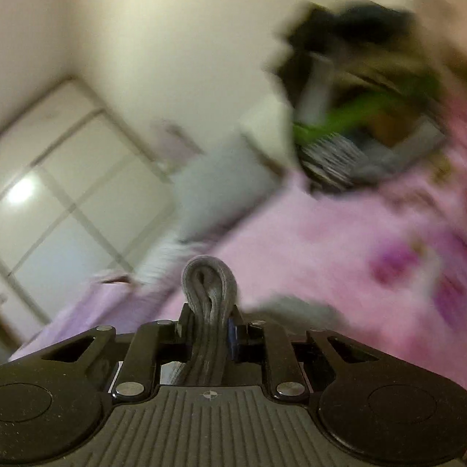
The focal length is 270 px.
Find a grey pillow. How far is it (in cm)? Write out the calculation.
Location: (228, 181)
Edges: (178, 216), (259, 160)
Size in pixels = sqrt((259 - 178)**2 + (216 - 160)**2) = 98 px
Physical size ~ 34.2 cm
Distance from the camera = focal length * physical size / size in pixels = 270 * 34.2 / 98 = 94.2 cm
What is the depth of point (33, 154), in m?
2.066
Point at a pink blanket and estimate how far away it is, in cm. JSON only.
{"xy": [407, 257], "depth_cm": 19.1}
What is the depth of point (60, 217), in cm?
212.3
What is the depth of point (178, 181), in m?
1.008
